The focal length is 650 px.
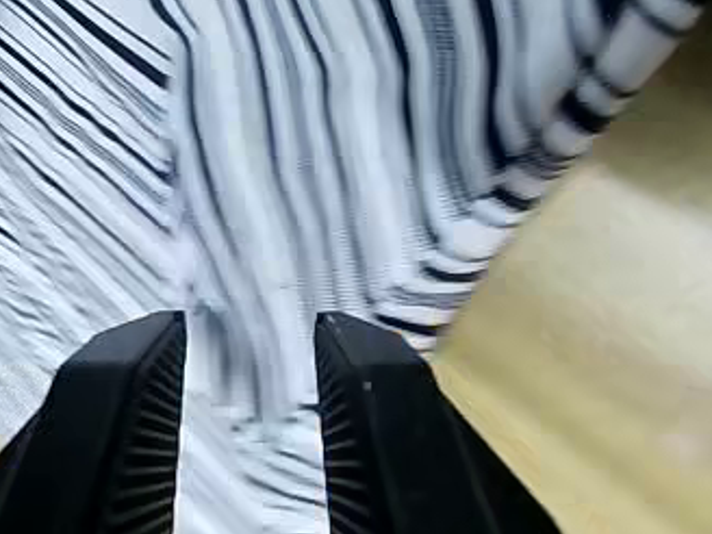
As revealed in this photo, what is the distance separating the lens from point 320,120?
0.419ft

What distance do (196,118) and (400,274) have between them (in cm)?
6.2

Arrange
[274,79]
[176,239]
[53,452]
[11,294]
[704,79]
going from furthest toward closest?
[11,294] > [176,239] > [274,79] > [704,79] > [53,452]

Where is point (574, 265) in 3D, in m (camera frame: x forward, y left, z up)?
(0.110, -0.034, 0.000)

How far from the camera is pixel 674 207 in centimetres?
9.9

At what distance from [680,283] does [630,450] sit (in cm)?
3.2

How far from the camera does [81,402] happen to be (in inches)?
2.57

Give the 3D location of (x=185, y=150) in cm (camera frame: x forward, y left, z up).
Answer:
(15.6, 4.1, 2.8)

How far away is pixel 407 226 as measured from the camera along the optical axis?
0.407 ft

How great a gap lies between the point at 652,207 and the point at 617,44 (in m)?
0.023

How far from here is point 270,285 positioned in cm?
15.1

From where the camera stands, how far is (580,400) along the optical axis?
0.387 ft

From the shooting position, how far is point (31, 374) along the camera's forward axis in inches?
10.64

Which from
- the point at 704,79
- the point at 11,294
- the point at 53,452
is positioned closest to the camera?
the point at 53,452

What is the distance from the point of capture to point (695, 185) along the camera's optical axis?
0.097 meters

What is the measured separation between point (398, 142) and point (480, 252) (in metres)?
0.024

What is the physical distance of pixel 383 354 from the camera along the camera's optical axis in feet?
0.266

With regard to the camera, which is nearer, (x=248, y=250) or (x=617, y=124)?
(x=617, y=124)

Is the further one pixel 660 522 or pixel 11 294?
pixel 11 294

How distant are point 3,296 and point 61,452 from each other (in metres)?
0.236

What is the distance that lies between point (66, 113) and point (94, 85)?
0.066 ft

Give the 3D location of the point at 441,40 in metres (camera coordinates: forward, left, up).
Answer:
(0.109, -0.013, 0.036)

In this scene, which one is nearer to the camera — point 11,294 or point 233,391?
point 233,391
